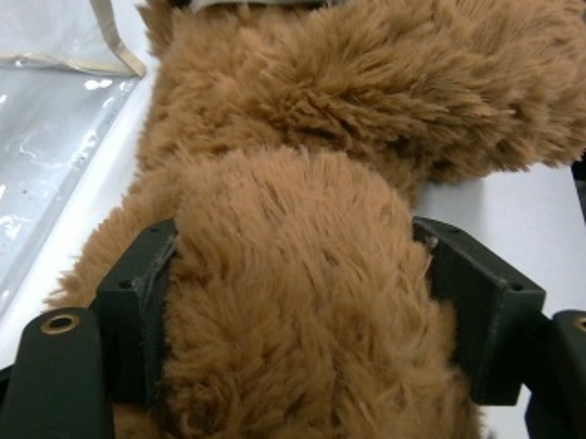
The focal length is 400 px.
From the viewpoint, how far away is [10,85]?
282mm

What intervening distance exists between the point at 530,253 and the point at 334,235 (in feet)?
0.560

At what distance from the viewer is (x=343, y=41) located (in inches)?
5.37

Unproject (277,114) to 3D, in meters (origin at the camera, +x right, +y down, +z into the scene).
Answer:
(-0.005, -0.034, 0.128)

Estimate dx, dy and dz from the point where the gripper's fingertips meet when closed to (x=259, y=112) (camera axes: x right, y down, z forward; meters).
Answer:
(-0.012, -0.043, 0.016)

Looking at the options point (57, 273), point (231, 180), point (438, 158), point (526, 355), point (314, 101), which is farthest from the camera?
point (57, 273)

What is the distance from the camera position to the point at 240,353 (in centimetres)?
7.7

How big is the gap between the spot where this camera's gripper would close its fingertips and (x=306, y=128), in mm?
41

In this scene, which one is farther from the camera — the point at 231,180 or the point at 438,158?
the point at 438,158

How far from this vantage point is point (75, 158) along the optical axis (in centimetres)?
24.7

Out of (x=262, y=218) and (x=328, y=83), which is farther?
(x=328, y=83)

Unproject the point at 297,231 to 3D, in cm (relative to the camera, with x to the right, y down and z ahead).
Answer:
(0.1, 0.3, 8.9)

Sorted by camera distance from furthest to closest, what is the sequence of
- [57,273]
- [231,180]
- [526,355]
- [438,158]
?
1. [57,273]
2. [438,158]
3. [231,180]
4. [526,355]

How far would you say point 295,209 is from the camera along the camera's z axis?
9.2 cm

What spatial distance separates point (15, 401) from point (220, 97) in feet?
0.363

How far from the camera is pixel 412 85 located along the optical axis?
0.136 meters

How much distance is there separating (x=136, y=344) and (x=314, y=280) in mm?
37

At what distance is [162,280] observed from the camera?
79 millimetres

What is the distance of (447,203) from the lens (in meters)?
0.233

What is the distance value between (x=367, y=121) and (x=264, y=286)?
0.262 ft

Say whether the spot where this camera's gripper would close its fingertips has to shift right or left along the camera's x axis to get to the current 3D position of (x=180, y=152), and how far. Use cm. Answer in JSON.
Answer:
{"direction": "left", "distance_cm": 4.1}

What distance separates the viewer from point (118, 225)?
0.111m

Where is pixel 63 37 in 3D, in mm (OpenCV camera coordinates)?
(-186, -147, 306)

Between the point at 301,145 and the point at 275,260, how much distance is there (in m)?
0.057

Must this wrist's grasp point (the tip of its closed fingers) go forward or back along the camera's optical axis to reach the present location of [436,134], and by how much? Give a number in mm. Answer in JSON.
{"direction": "forward", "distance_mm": 25}

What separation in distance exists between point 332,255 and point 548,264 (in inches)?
6.94

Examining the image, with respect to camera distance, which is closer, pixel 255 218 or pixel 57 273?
pixel 255 218
